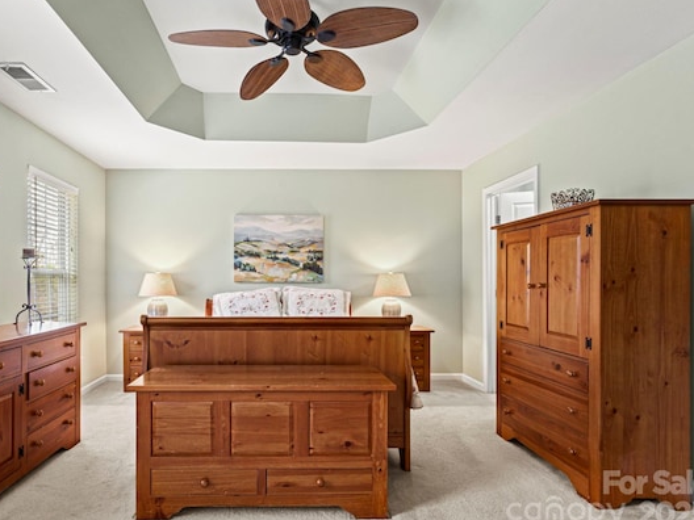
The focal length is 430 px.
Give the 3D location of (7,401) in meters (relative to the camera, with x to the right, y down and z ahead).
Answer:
(-1.89, 0.79, 2.29)

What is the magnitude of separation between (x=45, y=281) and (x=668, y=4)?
4677 mm

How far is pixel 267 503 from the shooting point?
7.00 ft

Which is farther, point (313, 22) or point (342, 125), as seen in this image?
point (342, 125)

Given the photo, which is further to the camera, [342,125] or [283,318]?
[342,125]

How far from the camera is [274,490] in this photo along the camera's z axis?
7.02ft

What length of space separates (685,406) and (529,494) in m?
0.94

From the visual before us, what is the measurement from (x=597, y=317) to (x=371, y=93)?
2.65m

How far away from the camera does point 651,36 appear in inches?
95.4

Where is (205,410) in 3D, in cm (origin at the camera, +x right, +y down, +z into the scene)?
(-70, 75, 210)

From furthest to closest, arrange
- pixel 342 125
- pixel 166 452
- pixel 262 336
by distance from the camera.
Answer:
pixel 342 125 → pixel 262 336 → pixel 166 452

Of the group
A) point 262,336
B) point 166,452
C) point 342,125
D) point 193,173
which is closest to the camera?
point 166,452

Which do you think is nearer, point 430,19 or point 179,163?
point 430,19

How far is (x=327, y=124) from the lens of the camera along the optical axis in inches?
162

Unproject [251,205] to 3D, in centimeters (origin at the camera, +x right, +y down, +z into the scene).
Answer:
(-114, -64, 509)

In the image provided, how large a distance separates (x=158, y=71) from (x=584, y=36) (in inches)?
109

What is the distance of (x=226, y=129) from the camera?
400 cm

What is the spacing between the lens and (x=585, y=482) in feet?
8.06

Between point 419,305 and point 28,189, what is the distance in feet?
13.4

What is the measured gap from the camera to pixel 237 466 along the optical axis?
2118 millimetres

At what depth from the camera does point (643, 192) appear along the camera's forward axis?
277cm

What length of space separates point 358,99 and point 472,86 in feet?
4.34

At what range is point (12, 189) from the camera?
3.16 m
